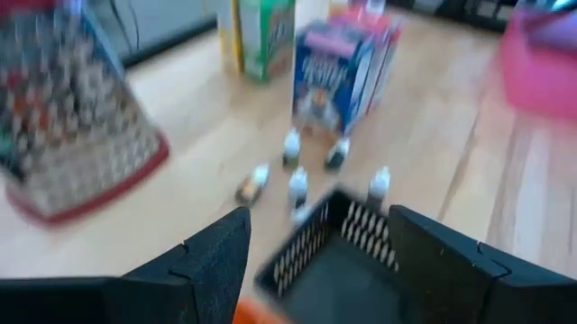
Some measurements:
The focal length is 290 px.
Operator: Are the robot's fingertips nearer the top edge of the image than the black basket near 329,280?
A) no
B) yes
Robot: B
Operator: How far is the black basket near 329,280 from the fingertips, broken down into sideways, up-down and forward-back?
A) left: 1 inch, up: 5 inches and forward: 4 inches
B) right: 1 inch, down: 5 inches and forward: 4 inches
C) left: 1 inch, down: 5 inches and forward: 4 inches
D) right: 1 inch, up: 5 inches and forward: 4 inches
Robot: B
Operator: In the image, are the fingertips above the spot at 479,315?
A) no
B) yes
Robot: B
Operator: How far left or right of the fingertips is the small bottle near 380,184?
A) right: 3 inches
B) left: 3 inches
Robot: A
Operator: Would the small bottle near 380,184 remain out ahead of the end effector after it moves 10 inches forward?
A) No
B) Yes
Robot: A
